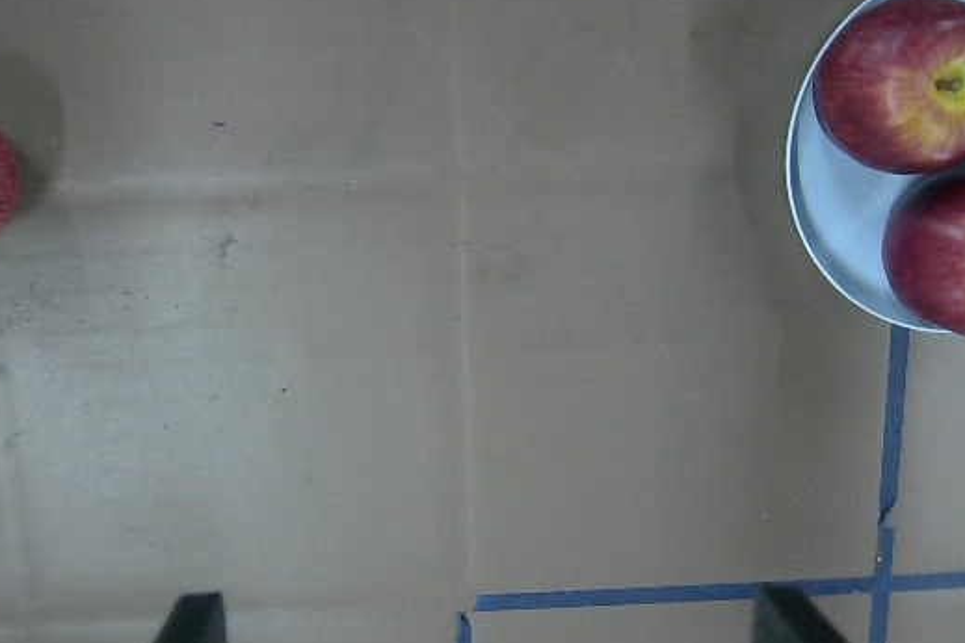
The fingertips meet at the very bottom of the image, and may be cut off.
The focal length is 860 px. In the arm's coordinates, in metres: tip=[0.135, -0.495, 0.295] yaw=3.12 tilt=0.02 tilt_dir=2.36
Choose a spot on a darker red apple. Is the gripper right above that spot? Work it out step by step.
Darker red apple: pixel (947, 238)
Spot straight below the gripper: (437, 343)
Gap right in the image: about 0.232 m
Gap up in the image: about 0.053 m
Image right, in the arm's axes = (cos(yaw), sin(yaw)) = (cos(3.12), sin(3.12)) = (-1.000, 0.022)
Image up, in the arm's axes = (-sin(yaw), cos(yaw)) = (-0.022, -1.000)
Move = gap right * image right + gap up * image up = 0.232 * (-1.000, 0.022) + 0.053 * (-0.022, -1.000) = (-0.233, -0.048) m
Target = tip + move = (0.135, -0.495) + (-0.233, -0.048) = (-0.098, -0.543) m
Distance to move = sqrt((-0.233)^2 + (-0.048)^2) = 0.238 m
Lined up (within 0.02 m)? 0.238 >= 0.02, so no
